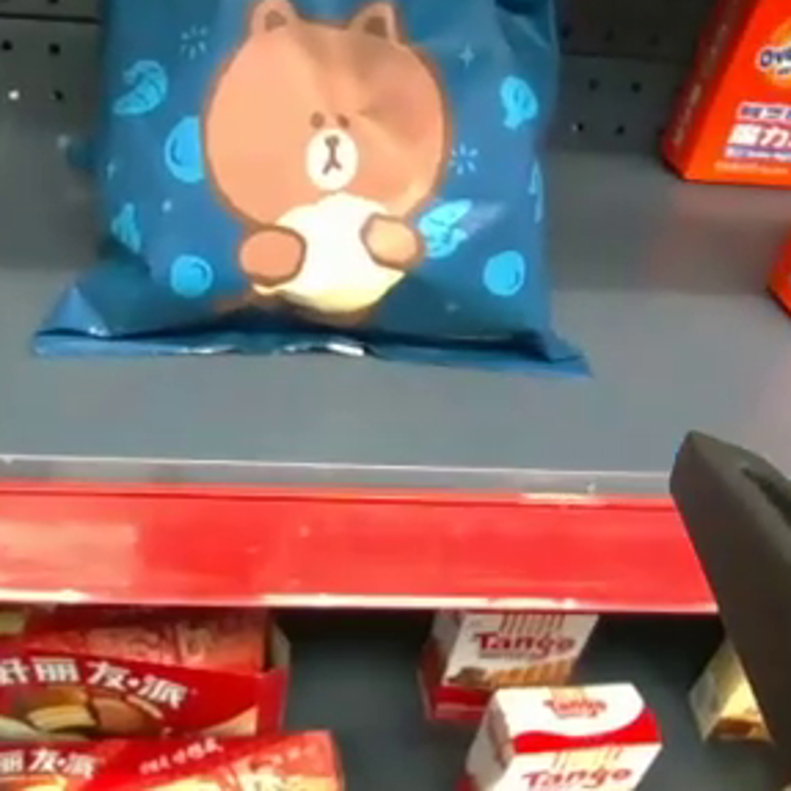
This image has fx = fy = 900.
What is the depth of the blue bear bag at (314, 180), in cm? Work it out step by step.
Real span ≈ 16.9 cm
Edge pixels: (95, 180), (541, 180)
Span in the image = 541 - 95 = 446 px
Distance from the camera = focal length · real span / span in the image = 900 · 16.9 / 446 = 34.1 cm
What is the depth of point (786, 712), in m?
0.10
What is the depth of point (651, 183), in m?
0.50
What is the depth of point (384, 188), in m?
0.33
